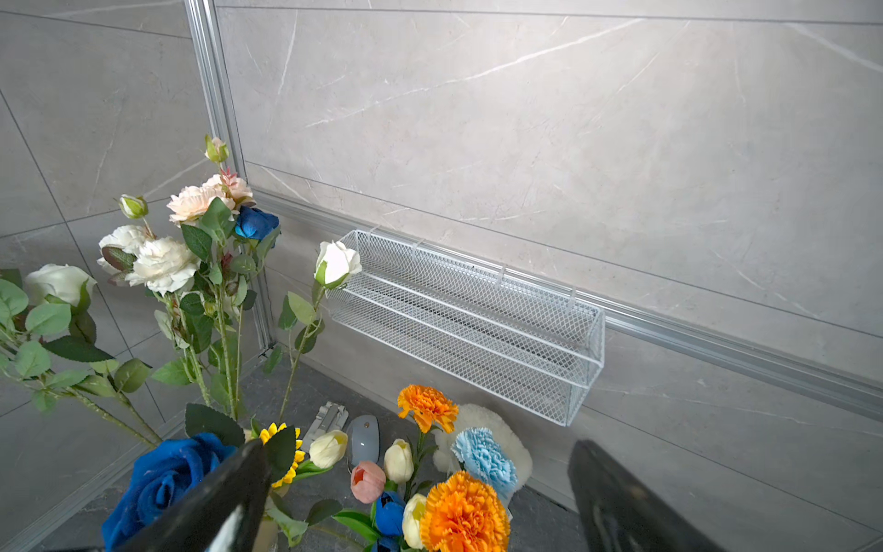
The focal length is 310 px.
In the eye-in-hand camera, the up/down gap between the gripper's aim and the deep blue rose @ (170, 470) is 8.3 cm down.
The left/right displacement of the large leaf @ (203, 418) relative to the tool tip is 15.8 cm to the left.
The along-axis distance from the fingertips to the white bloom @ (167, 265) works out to 26.0 cm.
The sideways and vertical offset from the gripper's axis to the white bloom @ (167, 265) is 30.2 cm to the left and 6.1 cm down.
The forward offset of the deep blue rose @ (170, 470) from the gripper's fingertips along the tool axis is 4.7 cm.
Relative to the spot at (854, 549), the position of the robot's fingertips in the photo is higher.
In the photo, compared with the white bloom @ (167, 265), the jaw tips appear lower.
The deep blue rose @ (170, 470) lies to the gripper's left.
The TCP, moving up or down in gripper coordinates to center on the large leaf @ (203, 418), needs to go 9.3 cm down.
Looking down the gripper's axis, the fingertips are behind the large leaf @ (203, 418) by 8.9 cm.
